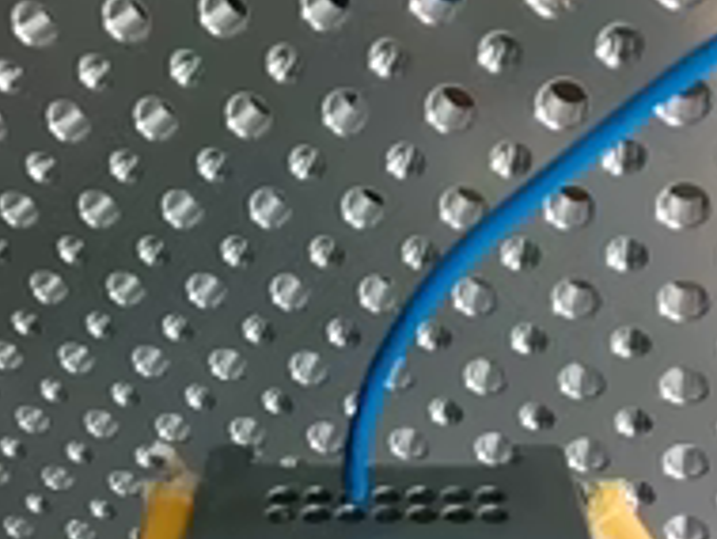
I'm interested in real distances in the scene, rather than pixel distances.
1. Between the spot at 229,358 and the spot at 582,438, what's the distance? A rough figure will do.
about 3 inches
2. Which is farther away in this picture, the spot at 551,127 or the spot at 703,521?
the spot at 703,521
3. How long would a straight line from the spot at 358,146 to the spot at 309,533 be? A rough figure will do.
about 5 inches
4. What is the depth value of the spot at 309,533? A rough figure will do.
about 4 inches
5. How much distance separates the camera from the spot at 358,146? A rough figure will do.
about 9 inches
